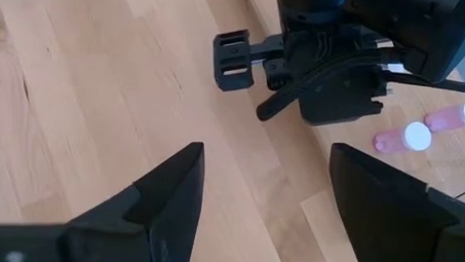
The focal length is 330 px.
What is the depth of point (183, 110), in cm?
39.6
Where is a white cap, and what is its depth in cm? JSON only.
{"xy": [417, 136], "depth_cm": 30.6}
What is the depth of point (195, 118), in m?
0.395
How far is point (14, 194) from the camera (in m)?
0.355
